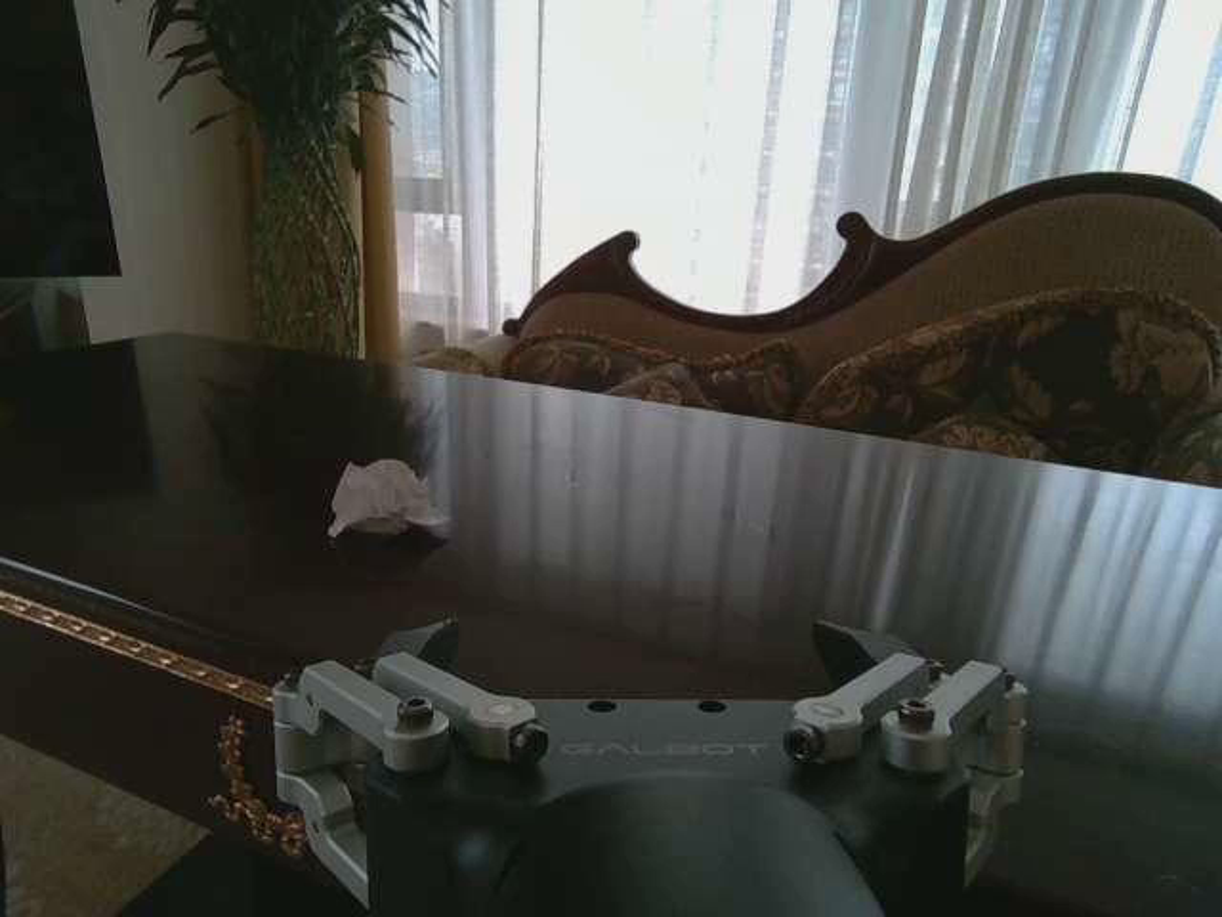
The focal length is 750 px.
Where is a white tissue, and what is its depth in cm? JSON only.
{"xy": [379, 497], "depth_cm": 41.2}
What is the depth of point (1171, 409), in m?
1.308
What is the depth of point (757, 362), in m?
1.673
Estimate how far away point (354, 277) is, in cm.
220.4
